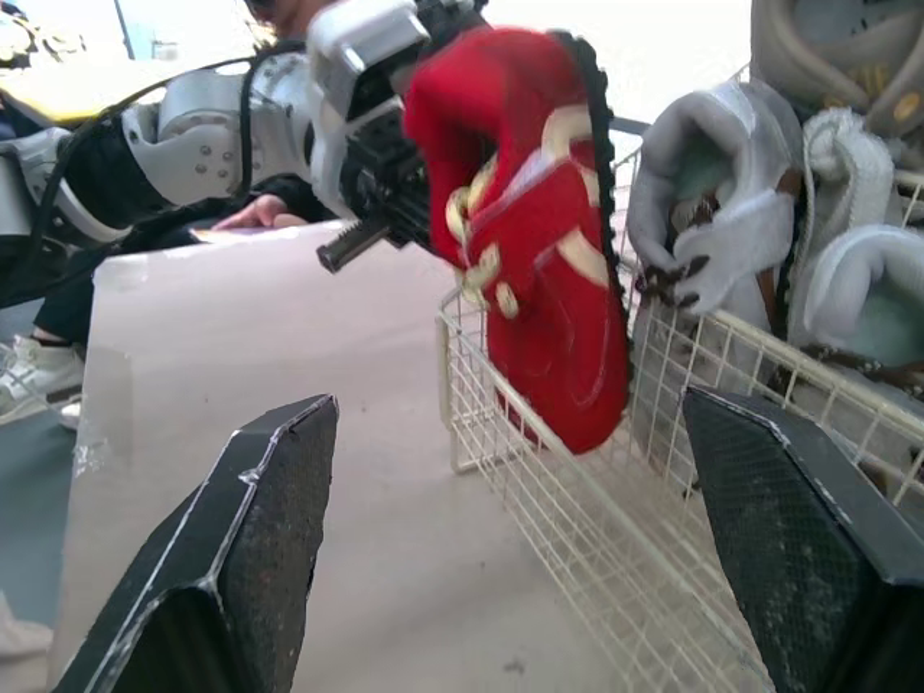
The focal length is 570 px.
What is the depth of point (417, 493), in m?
0.32
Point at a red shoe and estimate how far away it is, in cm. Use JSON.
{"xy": [524, 230], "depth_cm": 17.6}
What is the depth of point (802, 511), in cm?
6.7
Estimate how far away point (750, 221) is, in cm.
18.6
